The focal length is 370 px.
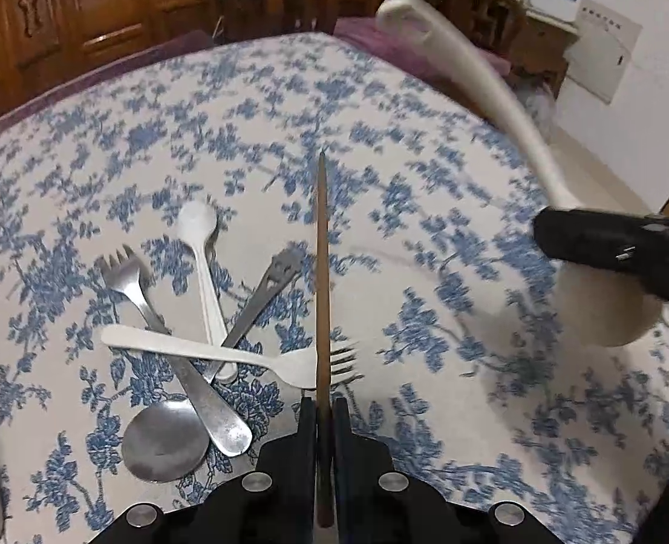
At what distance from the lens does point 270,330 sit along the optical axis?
210mm

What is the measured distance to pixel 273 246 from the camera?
252mm

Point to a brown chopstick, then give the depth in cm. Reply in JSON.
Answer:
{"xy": [321, 281], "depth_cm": 16.2}

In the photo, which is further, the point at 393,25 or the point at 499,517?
the point at 393,25

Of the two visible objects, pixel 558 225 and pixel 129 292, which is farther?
pixel 129 292

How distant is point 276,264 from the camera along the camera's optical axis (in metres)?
0.240

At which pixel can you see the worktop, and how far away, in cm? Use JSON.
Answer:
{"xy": [386, 105], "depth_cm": 40.7}

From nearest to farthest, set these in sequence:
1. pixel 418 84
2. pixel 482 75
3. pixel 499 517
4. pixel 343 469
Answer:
pixel 499 517, pixel 343 469, pixel 482 75, pixel 418 84

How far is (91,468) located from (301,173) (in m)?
0.264

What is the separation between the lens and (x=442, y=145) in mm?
357

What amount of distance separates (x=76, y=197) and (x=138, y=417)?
0.232 metres

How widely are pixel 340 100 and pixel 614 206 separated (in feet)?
4.945

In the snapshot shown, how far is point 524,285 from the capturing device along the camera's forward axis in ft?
0.806

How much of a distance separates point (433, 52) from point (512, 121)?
0.035 meters

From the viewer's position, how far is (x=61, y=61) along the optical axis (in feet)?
2.586

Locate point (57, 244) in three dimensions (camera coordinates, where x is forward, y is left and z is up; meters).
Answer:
(0.246, 0.228, 0.031)

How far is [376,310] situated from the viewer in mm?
224

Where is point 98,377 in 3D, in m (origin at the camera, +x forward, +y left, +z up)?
(0.181, 0.140, -0.059)

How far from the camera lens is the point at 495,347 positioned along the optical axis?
0.212 metres

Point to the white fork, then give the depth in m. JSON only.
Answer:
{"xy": [227, 356], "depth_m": 0.190}
